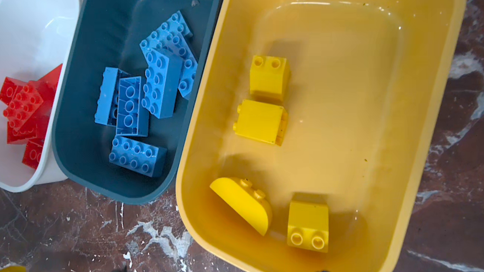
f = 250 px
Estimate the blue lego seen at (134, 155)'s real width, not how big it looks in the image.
31mm.

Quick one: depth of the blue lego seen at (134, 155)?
287mm.

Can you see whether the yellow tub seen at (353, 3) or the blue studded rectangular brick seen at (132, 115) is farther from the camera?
The blue studded rectangular brick.

